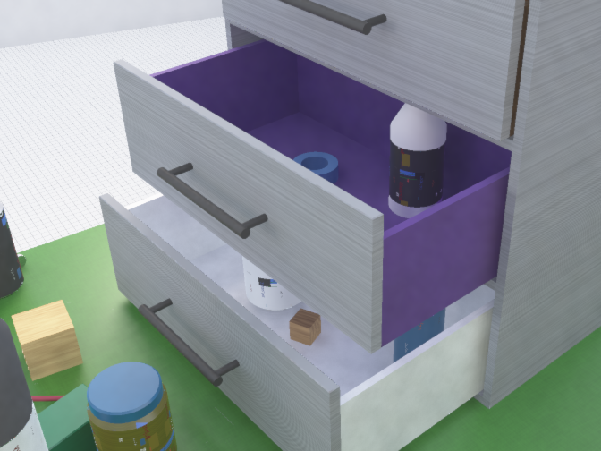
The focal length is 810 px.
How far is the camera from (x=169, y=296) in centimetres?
91.3

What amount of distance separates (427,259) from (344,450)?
0.197 metres

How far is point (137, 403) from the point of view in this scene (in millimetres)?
762

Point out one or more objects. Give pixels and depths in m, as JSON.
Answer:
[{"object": "bottle", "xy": [416, 161], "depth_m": 0.839}, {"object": "block", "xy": [305, 327], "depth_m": 0.935}, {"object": "jar", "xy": [130, 410], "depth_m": 0.755}]

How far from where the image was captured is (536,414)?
0.862m

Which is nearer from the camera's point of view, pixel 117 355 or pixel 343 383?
pixel 343 383

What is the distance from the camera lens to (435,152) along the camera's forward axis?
0.837m

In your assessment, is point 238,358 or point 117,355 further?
point 117,355

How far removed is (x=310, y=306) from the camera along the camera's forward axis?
2.500 feet

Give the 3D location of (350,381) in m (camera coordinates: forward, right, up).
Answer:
(0.897, 0.055, -0.173)

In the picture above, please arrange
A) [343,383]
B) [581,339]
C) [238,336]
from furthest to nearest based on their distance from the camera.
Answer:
[581,339] > [343,383] > [238,336]

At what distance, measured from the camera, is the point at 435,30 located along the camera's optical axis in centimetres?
70.7

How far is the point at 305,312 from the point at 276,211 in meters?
0.242

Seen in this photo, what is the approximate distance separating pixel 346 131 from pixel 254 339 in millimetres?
365

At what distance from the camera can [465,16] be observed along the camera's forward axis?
0.673 meters

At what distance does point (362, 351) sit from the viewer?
0.936 m

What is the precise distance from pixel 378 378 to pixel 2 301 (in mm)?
562

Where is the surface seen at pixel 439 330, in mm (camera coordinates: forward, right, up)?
(840, 145, -109)
